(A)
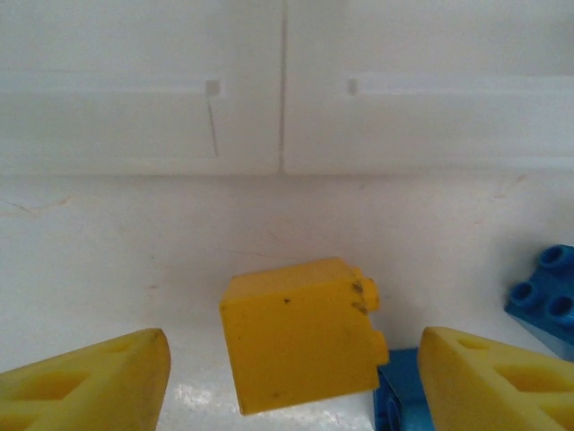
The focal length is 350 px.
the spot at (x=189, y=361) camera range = 12.4 cm
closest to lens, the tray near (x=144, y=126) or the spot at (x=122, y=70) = the tray near (x=144, y=126)
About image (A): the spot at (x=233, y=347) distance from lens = 9.2 cm
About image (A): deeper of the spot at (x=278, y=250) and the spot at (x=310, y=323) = the spot at (x=278, y=250)
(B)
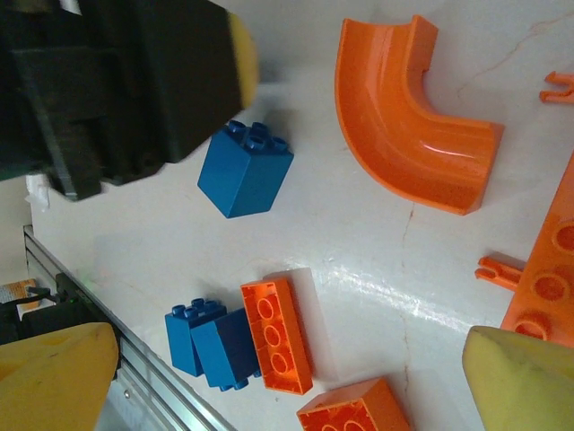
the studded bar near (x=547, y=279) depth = 10.5 cm
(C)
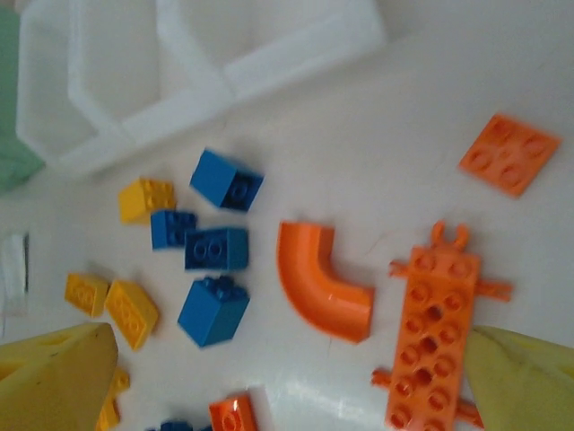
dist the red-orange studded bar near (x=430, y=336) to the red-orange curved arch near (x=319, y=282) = 7.0 cm
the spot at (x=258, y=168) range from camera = 27.1 cm
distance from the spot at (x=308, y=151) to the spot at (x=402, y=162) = 6.6 cm
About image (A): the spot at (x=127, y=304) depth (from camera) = 12.2 cm
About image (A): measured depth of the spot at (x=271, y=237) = 12.3 cm
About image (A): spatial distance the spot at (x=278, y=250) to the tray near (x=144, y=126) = 6.2 cm
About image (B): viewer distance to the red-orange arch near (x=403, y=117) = 13.3 cm
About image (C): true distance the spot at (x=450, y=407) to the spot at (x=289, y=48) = 21.3 cm
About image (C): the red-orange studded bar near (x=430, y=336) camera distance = 17.7 cm
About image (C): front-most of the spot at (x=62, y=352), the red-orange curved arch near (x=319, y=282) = the spot at (x=62, y=352)
